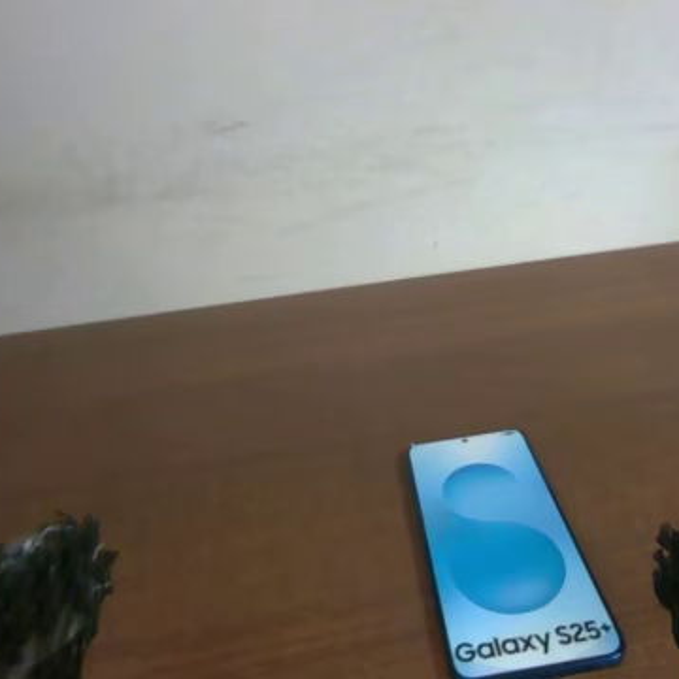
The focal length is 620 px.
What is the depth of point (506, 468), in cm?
36.3
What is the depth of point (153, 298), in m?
0.614
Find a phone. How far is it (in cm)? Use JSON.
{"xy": [527, 615], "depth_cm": 27.6}
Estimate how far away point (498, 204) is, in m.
0.620
